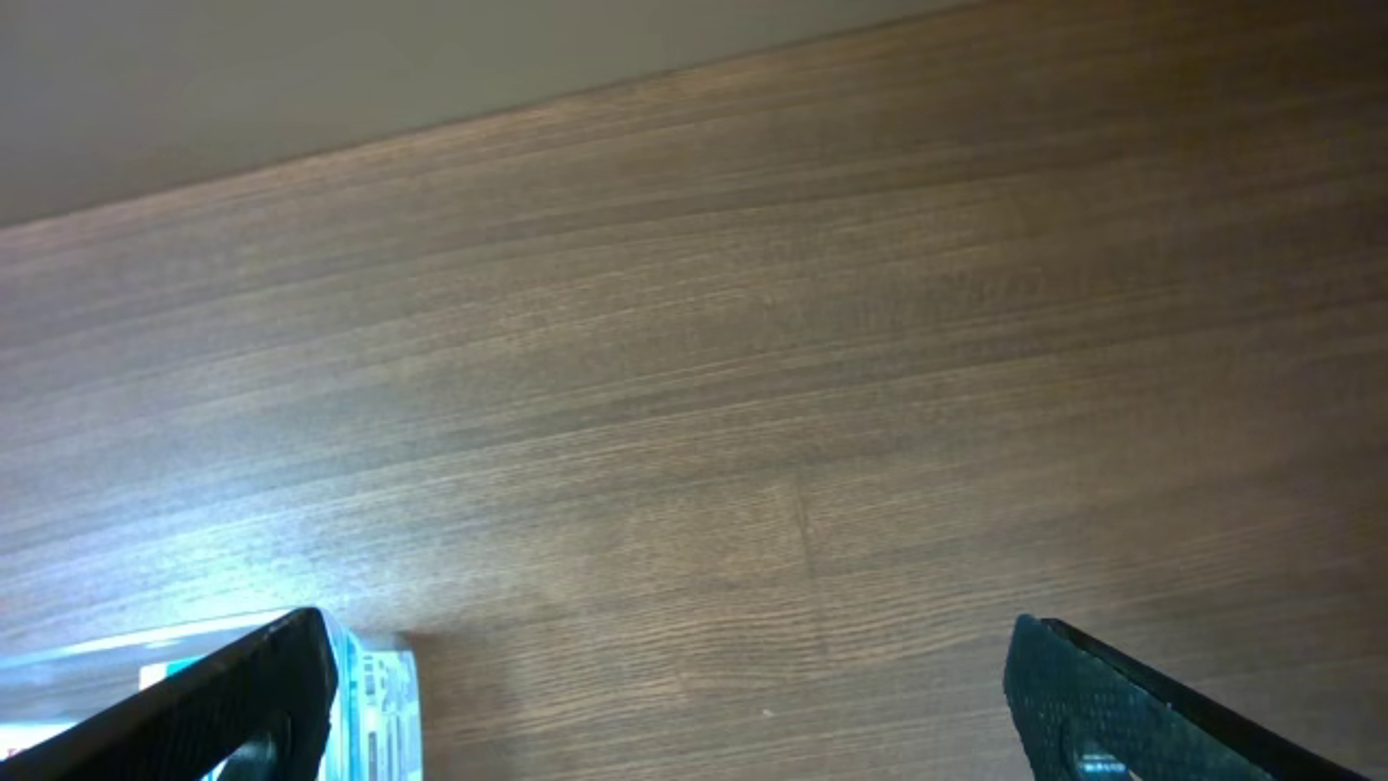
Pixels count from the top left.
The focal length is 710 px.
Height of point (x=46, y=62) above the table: 11 cm
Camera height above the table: 38 cm
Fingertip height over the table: 28 cm
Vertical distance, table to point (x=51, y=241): 0 cm
